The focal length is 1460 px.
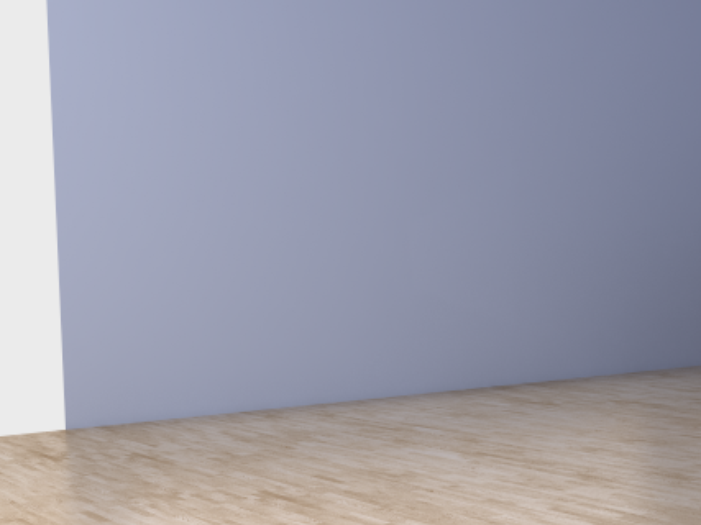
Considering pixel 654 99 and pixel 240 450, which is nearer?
pixel 240 450

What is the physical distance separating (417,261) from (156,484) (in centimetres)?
263

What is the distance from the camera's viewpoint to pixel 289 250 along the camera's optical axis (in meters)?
6.53

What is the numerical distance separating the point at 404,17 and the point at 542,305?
1574mm

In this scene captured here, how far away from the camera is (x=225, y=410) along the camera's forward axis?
6.37 metres

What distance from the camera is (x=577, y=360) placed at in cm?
729

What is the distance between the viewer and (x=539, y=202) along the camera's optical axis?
7.19 m

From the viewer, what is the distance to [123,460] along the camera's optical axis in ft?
16.6

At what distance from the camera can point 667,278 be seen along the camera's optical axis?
7574 mm

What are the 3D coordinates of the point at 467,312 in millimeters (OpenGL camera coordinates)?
(557, -239, -6978)

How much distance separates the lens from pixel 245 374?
21.1 ft

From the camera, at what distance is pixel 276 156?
6501mm

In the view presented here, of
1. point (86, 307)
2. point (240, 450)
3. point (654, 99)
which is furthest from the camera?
point (654, 99)

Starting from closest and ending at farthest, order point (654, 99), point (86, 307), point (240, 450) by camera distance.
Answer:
point (240, 450)
point (86, 307)
point (654, 99)

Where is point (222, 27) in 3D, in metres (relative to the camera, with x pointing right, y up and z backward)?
(-0.56, 1.04, -6.38)

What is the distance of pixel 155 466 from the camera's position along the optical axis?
16.0ft

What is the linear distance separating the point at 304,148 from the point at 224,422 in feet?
4.37

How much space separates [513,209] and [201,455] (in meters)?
2.58

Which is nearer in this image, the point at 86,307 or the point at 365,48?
the point at 86,307

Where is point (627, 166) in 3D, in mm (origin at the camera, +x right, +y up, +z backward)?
(1417, 491, -7456)

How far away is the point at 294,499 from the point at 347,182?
2.76m

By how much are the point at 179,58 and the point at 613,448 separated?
2636 millimetres

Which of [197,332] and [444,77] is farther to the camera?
[444,77]
